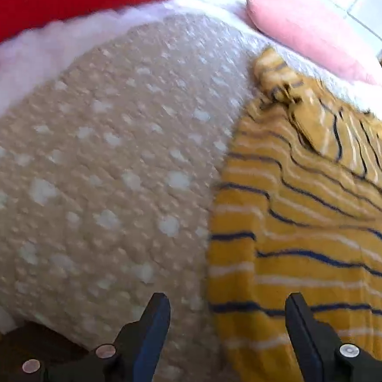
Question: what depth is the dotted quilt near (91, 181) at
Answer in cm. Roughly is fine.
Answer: 16 cm

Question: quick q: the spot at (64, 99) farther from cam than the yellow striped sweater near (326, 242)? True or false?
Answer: True

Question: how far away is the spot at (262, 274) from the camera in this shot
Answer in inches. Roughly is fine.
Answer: 6 in

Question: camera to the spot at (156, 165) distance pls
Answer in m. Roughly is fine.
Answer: 0.19 m

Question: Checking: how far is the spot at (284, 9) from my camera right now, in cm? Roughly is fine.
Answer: 48 cm

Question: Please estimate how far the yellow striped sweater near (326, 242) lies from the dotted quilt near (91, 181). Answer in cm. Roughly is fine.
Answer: 17 cm

